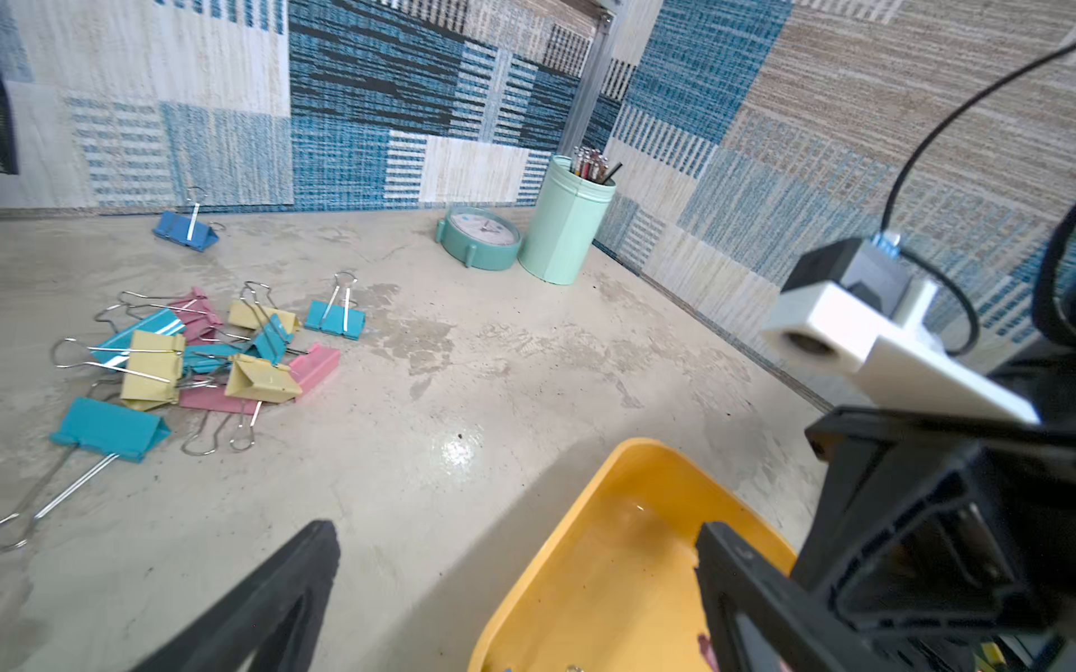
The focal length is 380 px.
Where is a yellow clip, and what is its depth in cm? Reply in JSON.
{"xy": [259, 381], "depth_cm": 26.1}
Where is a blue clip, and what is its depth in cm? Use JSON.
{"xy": [174, 229], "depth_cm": 38.8}
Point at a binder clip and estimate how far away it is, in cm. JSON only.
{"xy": [330, 318], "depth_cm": 36.6}
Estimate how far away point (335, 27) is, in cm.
46.4
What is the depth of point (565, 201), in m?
0.531
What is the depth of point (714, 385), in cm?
52.0
